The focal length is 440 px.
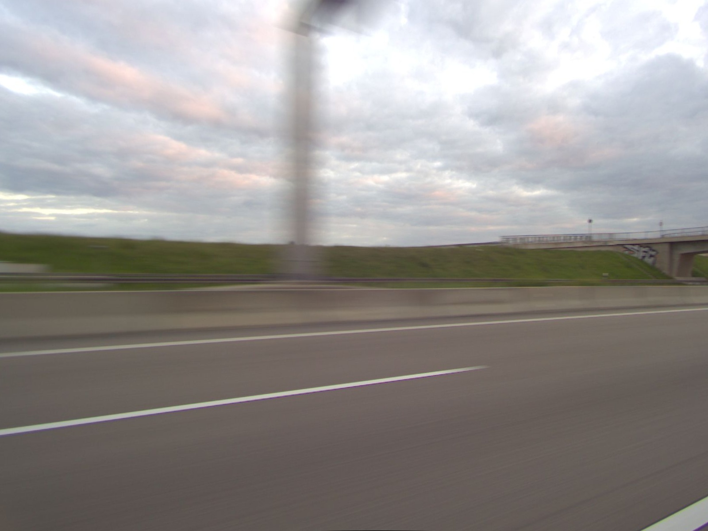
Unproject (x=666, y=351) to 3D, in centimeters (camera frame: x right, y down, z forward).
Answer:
(579, 152, 774)

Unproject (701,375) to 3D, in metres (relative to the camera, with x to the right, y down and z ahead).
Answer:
(5.01, 1.53, 5.99)

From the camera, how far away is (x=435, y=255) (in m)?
43.2

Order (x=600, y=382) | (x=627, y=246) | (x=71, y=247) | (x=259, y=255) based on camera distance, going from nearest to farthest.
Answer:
1. (x=600, y=382)
2. (x=71, y=247)
3. (x=259, y=255)
4. (x=627, y=246)

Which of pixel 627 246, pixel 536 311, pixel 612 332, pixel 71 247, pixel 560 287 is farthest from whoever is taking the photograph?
pixel 627 246

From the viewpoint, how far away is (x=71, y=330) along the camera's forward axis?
8.19 meters

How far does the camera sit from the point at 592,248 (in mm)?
60772

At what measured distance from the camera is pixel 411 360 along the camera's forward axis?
22.3 feet

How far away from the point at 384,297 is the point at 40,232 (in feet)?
95.1

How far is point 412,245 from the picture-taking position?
4460 cm

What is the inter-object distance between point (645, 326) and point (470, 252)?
3596 centimetres

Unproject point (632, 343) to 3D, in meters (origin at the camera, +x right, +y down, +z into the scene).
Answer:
(5.66, 1.52, 8.53)

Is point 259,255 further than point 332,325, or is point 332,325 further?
point 259,255

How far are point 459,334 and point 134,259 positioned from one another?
87.2ft

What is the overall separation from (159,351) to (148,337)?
4.36ft

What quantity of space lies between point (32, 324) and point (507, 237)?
50931 millimetres

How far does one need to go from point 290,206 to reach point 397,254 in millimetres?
30523

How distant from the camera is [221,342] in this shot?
797cm

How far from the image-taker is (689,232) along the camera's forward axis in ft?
190

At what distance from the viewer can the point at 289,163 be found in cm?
1136

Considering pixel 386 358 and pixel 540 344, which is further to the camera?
pixel 540 344

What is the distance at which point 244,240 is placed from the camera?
120ft

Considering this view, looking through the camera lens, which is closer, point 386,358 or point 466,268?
point 386,358
